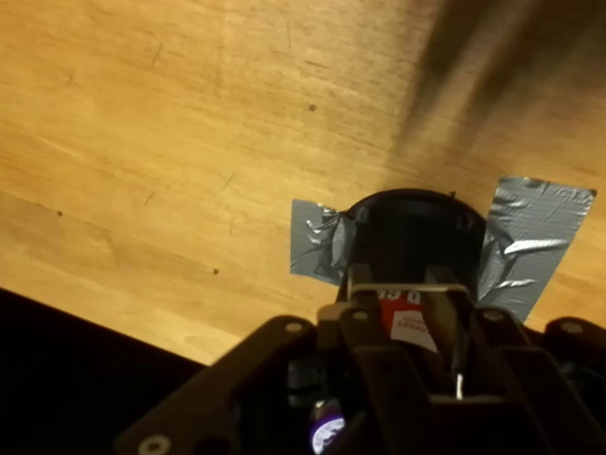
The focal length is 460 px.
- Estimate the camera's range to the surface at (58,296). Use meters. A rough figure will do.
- Roughly 0.46m.
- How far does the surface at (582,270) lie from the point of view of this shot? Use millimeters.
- Its depth is about 271mm.
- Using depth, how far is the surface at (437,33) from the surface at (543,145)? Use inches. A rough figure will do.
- Roughly 3in.
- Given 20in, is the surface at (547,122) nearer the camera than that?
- yes
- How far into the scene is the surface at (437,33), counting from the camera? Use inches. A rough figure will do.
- It's about 8in away.
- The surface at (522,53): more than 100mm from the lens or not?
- yes
